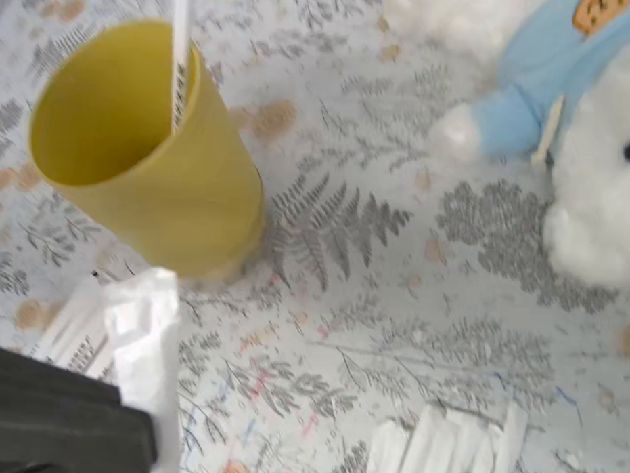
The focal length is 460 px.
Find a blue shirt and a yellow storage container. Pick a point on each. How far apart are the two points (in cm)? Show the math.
Blue shirt: pixel (552, 56), depth ≈ 28.4 cm
Yellow storage container: pixel (149, 179), depth ≈ 24.8 cm
Offset in the image plane ≈ 25.4 cm
Depth offset = 28.4 - 24.8 = 3.6 cm
Distance = sqrt(offset in the image plane^2 + depth offset^2) = sqrt(25.4^2 + 3.6^2) = 25.7 cm
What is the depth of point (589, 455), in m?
0.272
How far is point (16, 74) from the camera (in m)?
0.574
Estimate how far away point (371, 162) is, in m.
0.383
